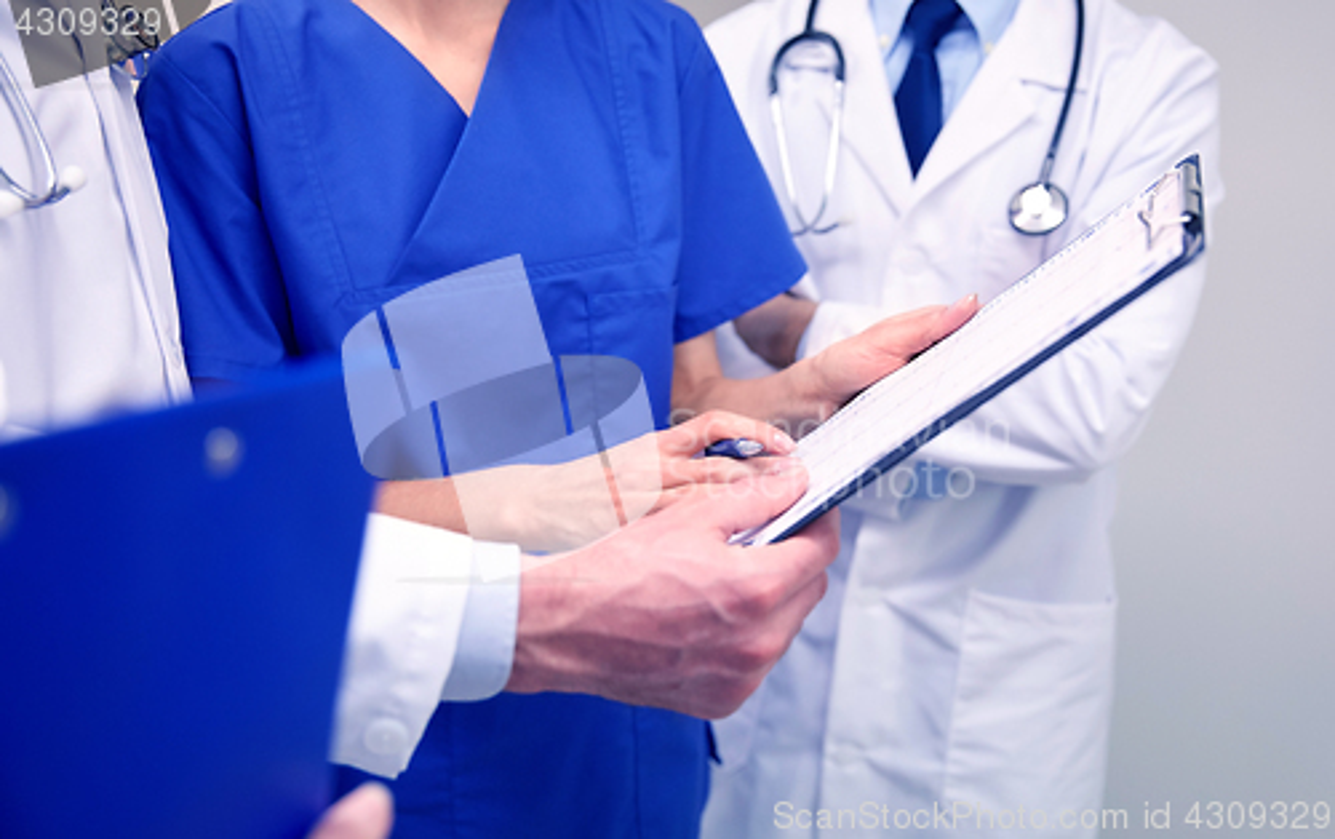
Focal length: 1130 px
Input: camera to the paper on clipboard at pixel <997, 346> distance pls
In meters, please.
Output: ~0.54 m
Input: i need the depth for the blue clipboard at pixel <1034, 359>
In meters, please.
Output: ~0.49 m
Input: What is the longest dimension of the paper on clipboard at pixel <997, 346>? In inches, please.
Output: ~11 in
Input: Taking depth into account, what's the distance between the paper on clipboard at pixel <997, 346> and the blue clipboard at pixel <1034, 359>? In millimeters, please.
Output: ~47 mm
